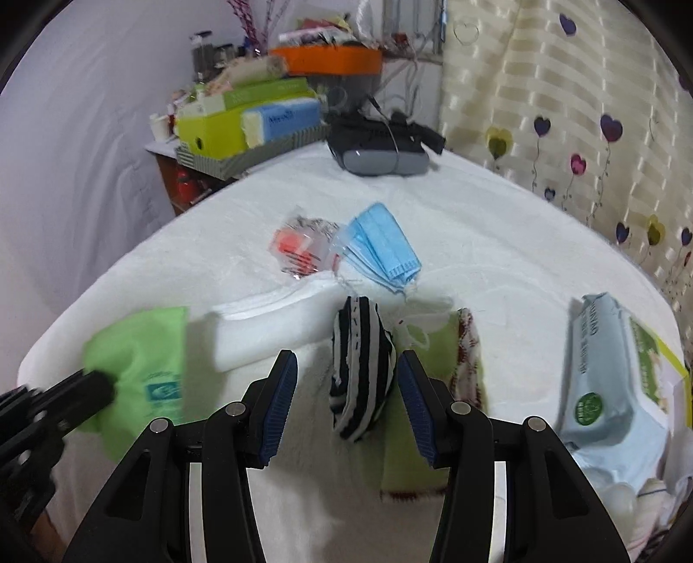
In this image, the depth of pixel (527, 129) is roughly 0.372 m.
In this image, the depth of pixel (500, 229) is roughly 0.270 m.
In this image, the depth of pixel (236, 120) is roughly 0.371 m.
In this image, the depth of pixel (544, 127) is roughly 0.349 m.
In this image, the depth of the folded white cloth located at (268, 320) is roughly 0.160 m.
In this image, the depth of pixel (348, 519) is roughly 0.103 m.
